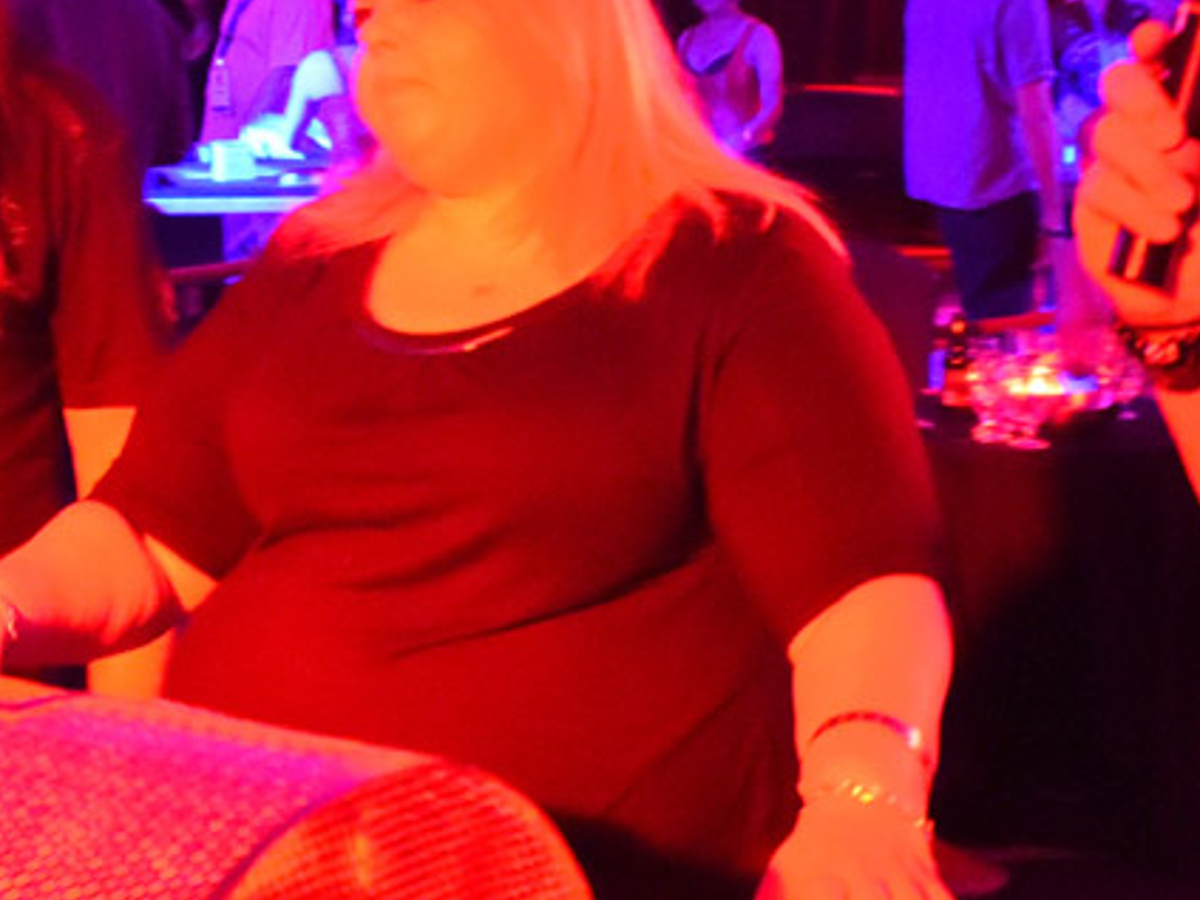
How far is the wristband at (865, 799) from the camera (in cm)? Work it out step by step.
Edge pixels: (799, 787), (929, 811)
Actual size ~ 7.4 cm
Size in the image = sqrt((929 - 799)**2 + (811 - 787)**2) = 132 px
Focal length ~ 2760 px
Distance = focal length * actual size / size in the image = 2760 * 7.4 / 132 = 154.7 cm
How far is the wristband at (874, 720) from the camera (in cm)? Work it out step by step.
Edge pixels: (816, 724), (936, 753)
Actual size ~ 7.0 cm
Size in the image = sqrt((936 - 816)**2 + (753 - 724)**2) = 123 px
Distance = focal length * actual size / size in the image = 2760 * 7.0 / 123 = 157.1 cm
